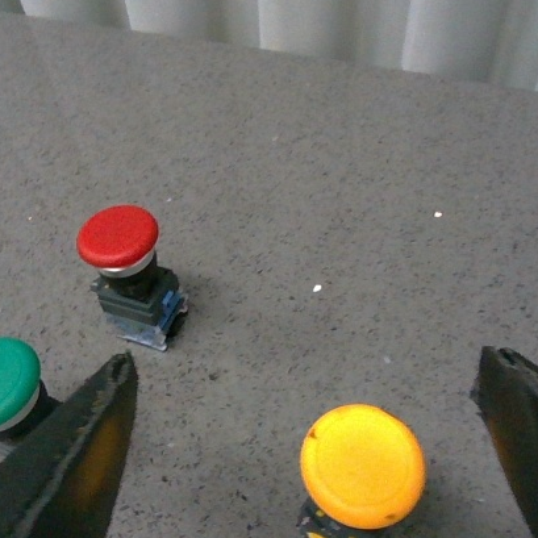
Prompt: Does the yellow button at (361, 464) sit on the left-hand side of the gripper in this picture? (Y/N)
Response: N

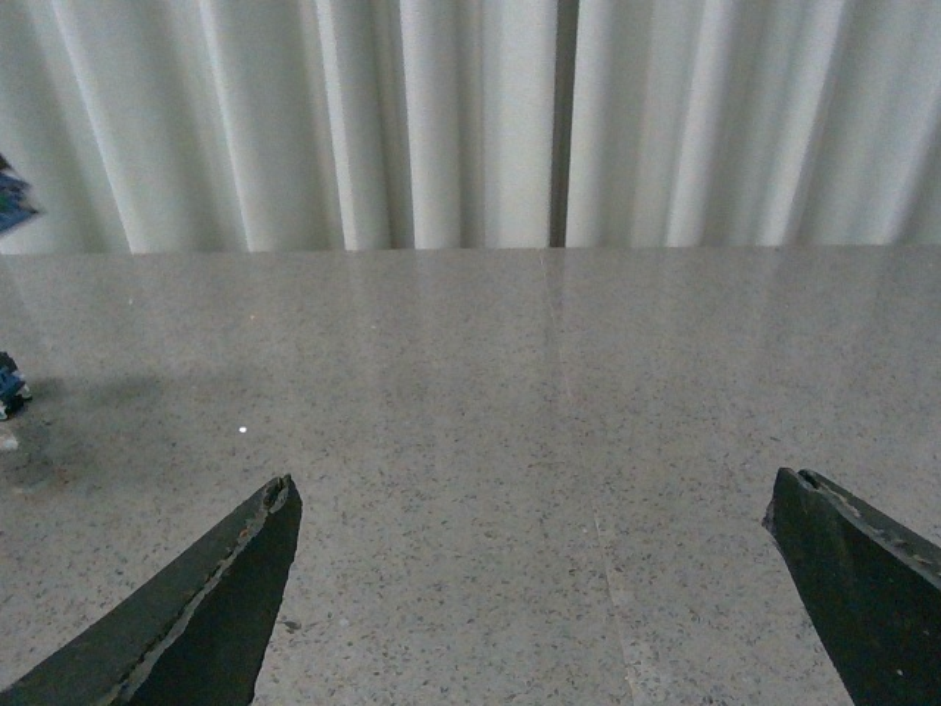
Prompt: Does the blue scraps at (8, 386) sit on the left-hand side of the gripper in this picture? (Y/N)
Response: Y

